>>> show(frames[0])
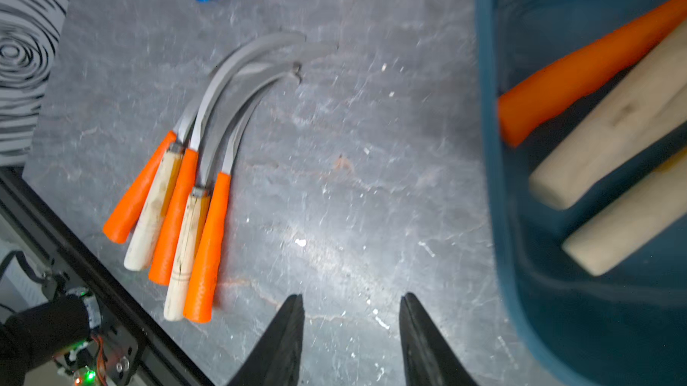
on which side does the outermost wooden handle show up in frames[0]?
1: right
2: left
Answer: 2
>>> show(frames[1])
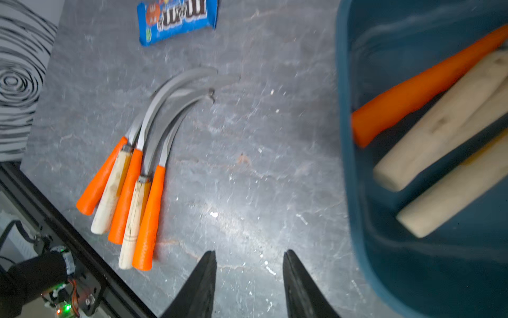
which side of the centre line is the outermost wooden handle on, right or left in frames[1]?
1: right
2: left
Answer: 2
